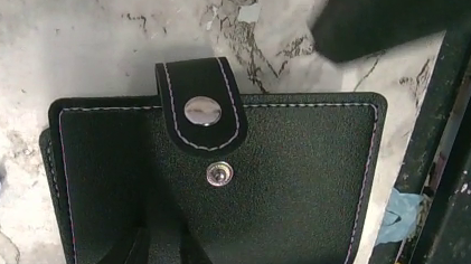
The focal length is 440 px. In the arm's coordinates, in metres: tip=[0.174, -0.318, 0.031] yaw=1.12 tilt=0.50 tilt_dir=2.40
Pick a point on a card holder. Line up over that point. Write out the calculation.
Card holder: at (269, 184)
Where the gripper would land: (159, 244)
Gap right in the picture ≈ 0.036 m
Gap up in the picture ≈ 0.021 m
Picture right, in the arm's axes = (cos(yaw), sin(yaw)) = (cos(1.12), sin(1.12)) = (0.436, 0.900)
Picture up, in the arm's axes = (-sin(yaw), cos(yaw)) = (-0.900, 0.436)
Move = gap right × picture right + gap up × picture up = 0.036 × (0.436, 0.900) + 0.021 × (-0.900, 0.436) = (-0.003, 0.042) m
Target = tip + move = (0.174, -0.318) + (-0.003, 0.042) = (0.171, -0.276) m
Distance to move = √((-0.003)² + 0.042²) = 0.042 m
Lined up before the move (within 0.02 m)? 0.042 ≥ 0.02, so no
